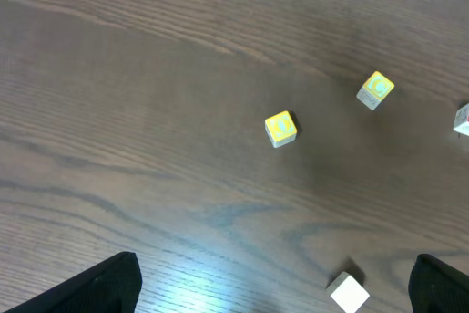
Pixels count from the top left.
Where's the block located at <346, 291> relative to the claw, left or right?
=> right
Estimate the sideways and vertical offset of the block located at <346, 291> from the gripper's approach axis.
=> right by 78 mm and down by 186 mm
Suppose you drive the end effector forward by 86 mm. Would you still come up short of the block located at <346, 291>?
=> yes
